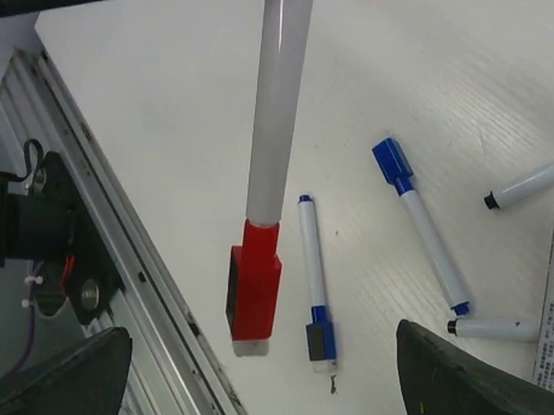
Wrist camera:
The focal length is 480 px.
A gripper closing on the stubby red cap located at (256, 266) needs an opening of about 0.014 m.
